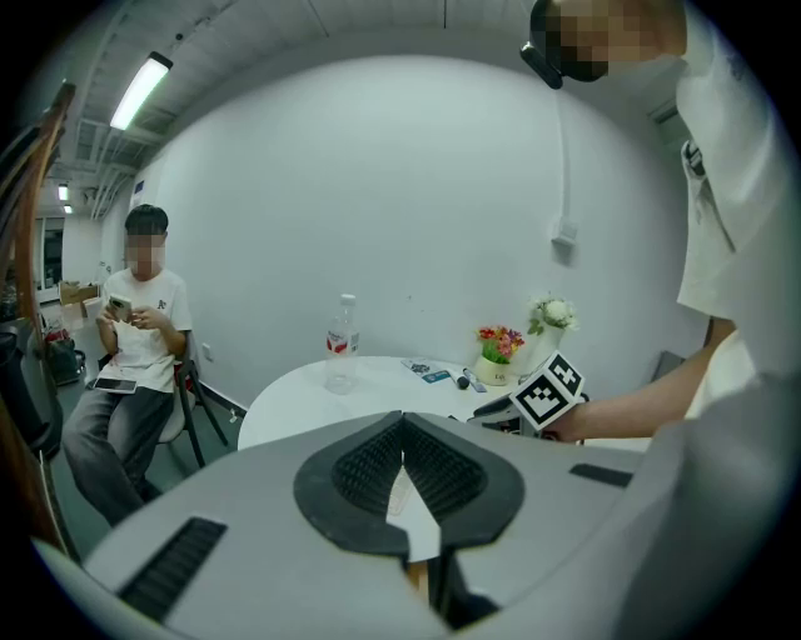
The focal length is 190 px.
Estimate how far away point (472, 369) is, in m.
0.646
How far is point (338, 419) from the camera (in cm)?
34.2
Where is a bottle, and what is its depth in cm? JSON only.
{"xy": [343, 334], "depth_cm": 38.0}
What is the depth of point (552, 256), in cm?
57.6
